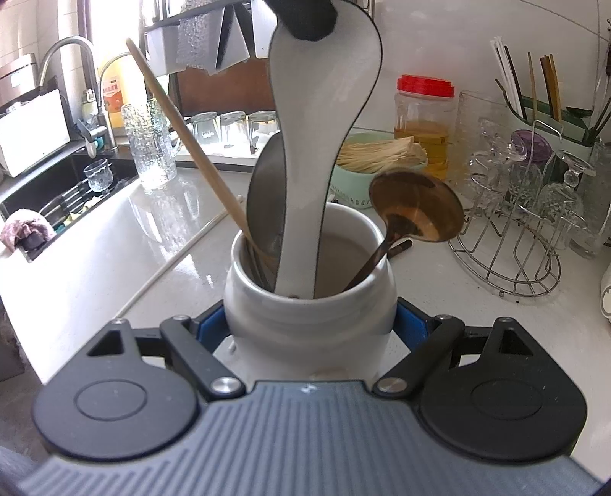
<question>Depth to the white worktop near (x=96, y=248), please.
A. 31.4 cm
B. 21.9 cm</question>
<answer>A.</answer>
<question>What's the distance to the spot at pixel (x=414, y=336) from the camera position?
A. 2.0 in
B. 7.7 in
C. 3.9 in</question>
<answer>C.</answer>
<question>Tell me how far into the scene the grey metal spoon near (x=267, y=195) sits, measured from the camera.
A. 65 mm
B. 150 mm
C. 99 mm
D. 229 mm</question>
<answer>C.</answer>
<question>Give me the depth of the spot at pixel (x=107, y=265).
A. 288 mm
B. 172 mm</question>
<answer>A.</answer>
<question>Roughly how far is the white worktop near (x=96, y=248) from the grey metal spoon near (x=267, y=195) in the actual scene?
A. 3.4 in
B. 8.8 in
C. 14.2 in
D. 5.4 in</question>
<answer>C.</answer>
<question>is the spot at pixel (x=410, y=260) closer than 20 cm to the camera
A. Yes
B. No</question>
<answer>B.</answer>
